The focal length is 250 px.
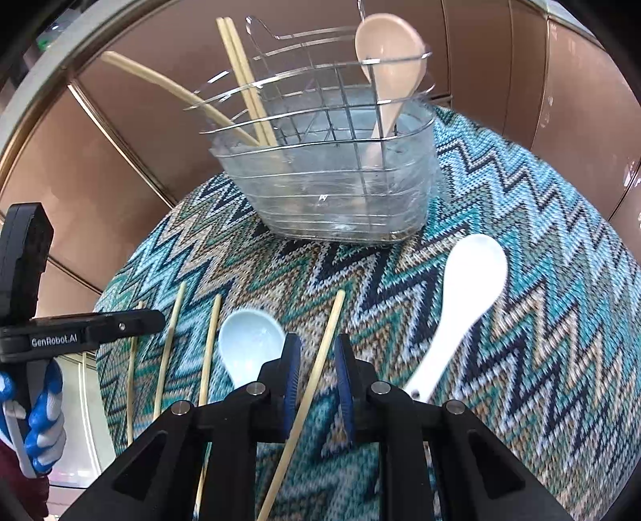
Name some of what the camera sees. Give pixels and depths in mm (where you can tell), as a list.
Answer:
- white spoon (460,305): 135 mm
- pale blue spoon (248,344): 150 mm
- wire utensil basket (332,188)
- pink spoon (386,67)

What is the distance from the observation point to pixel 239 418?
0.065m

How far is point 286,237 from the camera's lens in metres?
0.203

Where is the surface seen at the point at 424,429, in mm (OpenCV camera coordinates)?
(36, 50, 65)

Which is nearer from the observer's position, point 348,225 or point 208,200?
point 348,225

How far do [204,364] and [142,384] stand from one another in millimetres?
89

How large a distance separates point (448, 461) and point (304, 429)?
100 millimetres

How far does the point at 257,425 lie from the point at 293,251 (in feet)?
0.479

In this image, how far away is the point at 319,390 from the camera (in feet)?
0.464

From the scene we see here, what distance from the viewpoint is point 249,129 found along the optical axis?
0.354 feet

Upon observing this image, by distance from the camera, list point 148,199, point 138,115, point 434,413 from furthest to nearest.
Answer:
point 148,199 > point 138,115 > point 434,413

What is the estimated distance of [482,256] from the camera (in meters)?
0.138

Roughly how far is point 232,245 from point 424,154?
175mm

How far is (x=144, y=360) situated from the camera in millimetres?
185

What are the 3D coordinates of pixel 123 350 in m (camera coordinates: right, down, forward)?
(-0.209, 0.077, 0.199)

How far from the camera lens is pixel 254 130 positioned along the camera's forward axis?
0.108 meters

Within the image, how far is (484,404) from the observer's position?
4.25 inches

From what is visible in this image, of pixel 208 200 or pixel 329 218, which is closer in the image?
pixel 329 218
